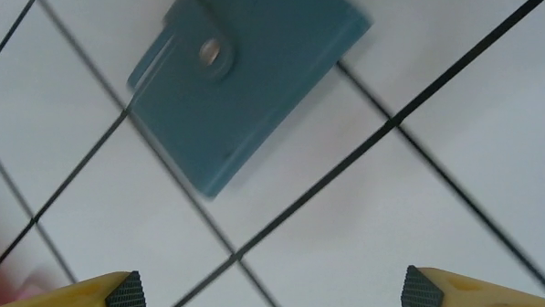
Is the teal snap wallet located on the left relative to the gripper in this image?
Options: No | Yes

Yes

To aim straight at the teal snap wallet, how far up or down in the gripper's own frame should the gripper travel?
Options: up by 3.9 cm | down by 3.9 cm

up by 3.9 cm

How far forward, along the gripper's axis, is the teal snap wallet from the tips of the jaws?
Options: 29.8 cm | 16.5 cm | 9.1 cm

9.1 cm

